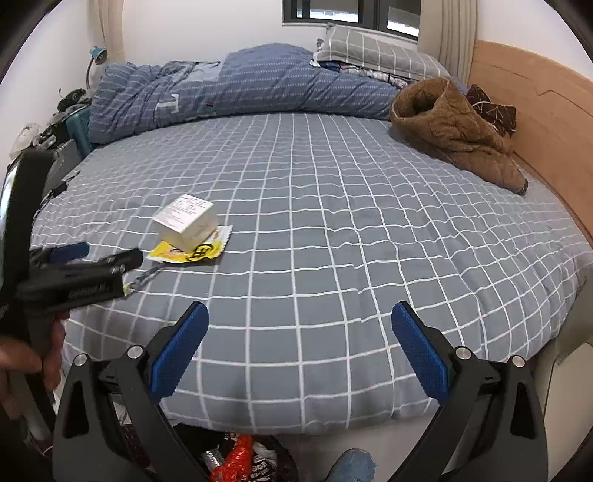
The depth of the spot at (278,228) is thirty-three centimetres.
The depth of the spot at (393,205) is thirty-seven centimetres.
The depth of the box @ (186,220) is twenty-seven centimetres.
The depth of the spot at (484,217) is thirty-five centimetres.
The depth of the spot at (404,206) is thirty-seven centimetres.
